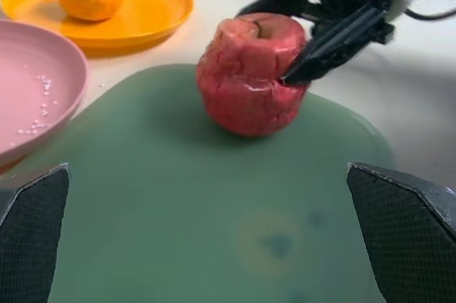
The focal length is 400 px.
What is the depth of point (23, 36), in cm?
33.7
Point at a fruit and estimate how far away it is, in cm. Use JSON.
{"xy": [254, 47], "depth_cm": 23.0}
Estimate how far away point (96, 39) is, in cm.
34.1
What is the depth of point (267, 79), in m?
0.23
